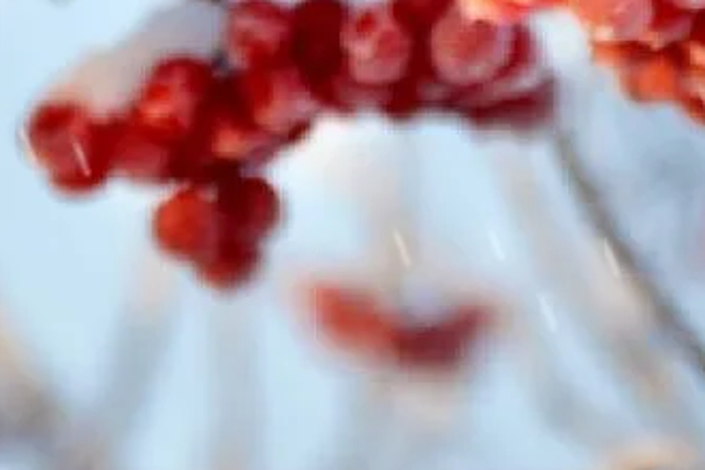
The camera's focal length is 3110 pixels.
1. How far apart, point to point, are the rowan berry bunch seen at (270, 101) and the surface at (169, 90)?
About 25 mm
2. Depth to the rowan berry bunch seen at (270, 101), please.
About 681 mm
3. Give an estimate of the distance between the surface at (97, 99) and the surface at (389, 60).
About 69 mm
